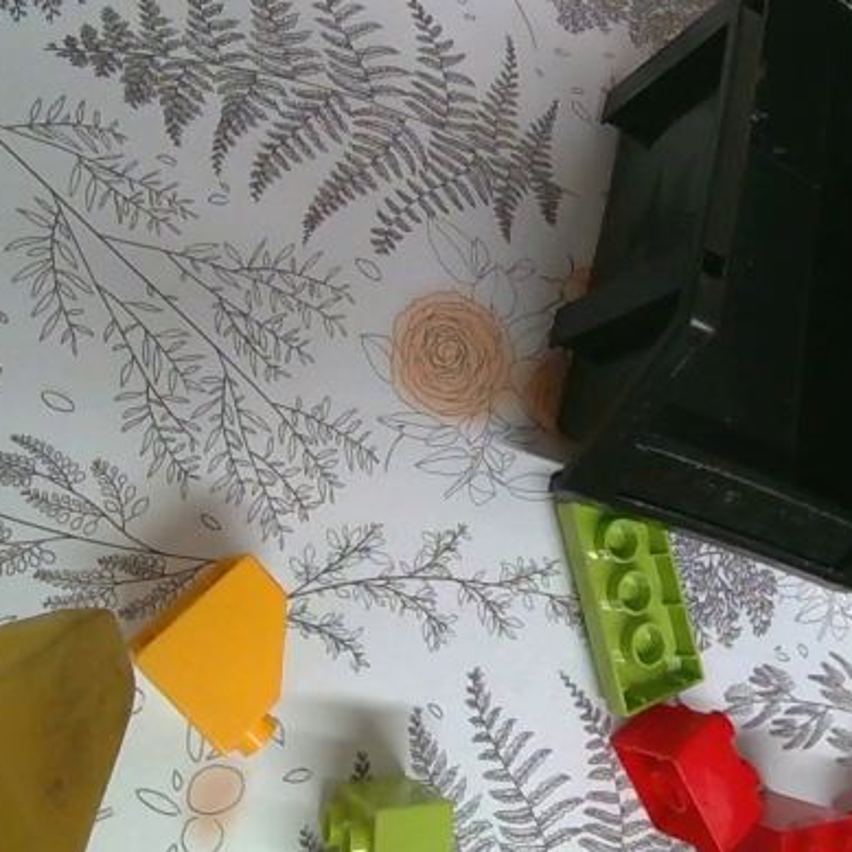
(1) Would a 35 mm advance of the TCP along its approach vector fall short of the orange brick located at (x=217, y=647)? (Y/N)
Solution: Y
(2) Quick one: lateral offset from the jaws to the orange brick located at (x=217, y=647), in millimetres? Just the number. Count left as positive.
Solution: +71
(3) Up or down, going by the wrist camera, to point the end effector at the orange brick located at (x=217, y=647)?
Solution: down
